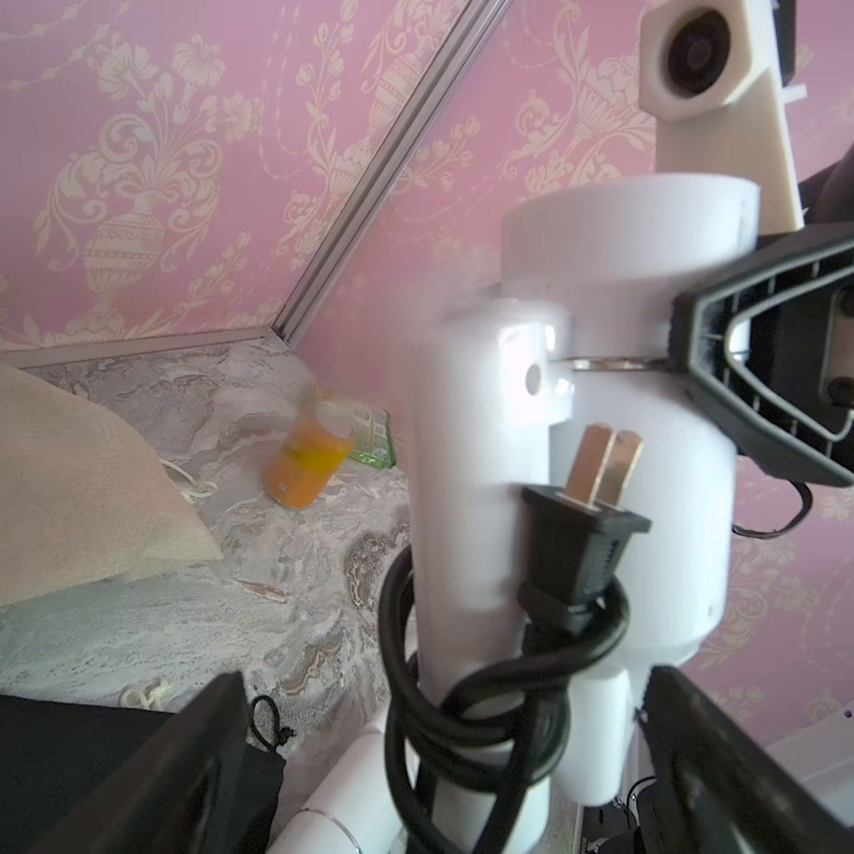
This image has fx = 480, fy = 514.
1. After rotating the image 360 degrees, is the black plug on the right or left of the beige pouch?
Right
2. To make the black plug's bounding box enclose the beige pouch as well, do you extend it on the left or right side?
Left
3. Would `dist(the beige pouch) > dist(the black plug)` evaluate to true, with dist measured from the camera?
Yes
